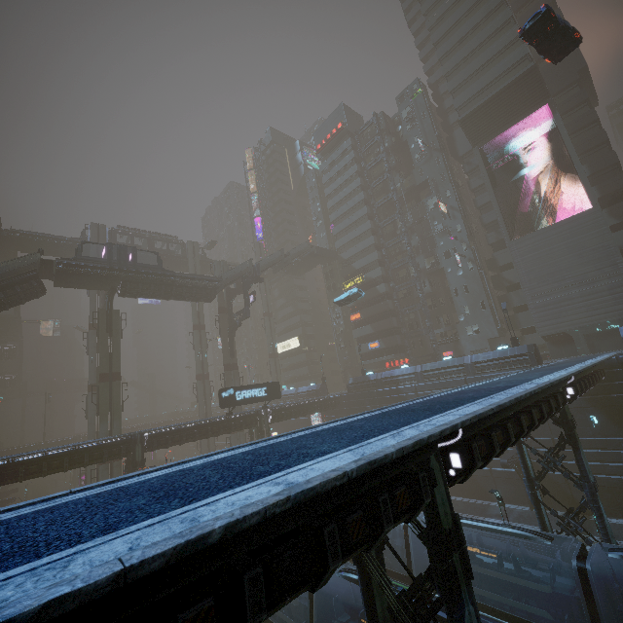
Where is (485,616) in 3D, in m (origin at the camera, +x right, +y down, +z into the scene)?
(8.21, 14.42, 14.72)

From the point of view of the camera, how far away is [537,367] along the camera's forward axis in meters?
24.1

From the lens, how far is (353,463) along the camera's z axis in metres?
4.29

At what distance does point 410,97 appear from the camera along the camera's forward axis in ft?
175

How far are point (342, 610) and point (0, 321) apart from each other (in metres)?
87.1

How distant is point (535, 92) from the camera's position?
37.6 m

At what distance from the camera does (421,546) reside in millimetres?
18391

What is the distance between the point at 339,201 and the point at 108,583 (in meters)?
64.4

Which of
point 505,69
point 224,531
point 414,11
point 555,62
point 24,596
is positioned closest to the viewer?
point 24,596

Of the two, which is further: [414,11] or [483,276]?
[414,11]

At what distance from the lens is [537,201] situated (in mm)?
53844

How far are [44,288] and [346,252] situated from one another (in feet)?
146

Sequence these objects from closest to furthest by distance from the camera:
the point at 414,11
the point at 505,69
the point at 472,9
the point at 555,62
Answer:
the point at 555,62, the point at 505,69, the point at 472,9, the point at 414,11

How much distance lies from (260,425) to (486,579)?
84.3ft

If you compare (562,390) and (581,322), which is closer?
(562,390)

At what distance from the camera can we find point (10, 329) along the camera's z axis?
2854 inches

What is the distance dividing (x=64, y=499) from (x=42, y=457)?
26.7m

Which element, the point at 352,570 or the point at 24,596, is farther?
the point at 352,570

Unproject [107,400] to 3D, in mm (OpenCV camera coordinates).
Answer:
(-23876, 10428, 36469)

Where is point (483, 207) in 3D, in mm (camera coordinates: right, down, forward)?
(25286, -15257, 45844)

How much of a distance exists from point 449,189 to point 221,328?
4112 centimetres

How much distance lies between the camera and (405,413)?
922 centimetres

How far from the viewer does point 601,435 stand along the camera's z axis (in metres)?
25.0
